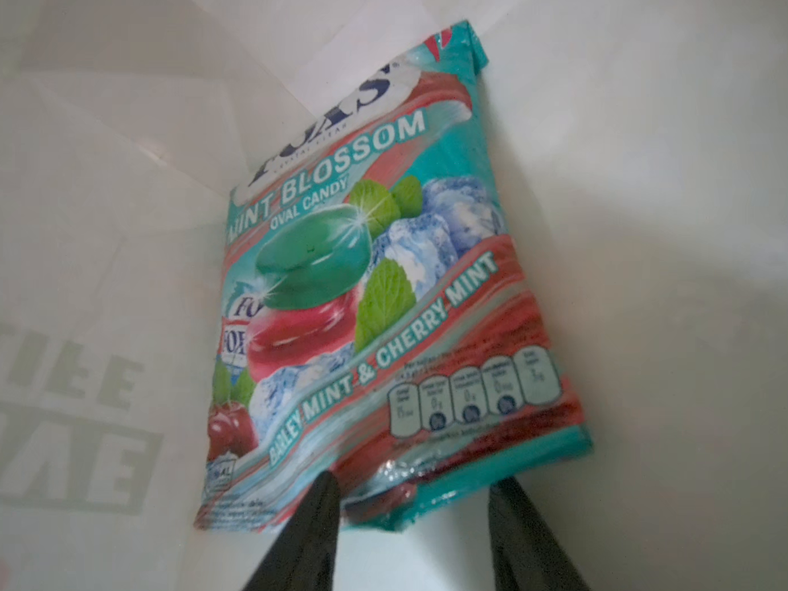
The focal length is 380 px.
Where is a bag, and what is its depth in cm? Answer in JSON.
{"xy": [386, 373], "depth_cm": 10.8}
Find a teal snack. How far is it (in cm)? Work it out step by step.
Pixel: (314, 261)
Edge pixels: (303, 216), (324, 303)
Size in pixels = sqrt((324 - 303)^2 + (303 - 216)^2) = 89 px
Actual size ≈ 3.1 cm
Depth = focal length * actual size / size in pixels = 380 * 3.1 / 89 = 13.2 cm
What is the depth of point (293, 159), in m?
0.15
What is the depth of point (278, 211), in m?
0.15
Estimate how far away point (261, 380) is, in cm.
13.0
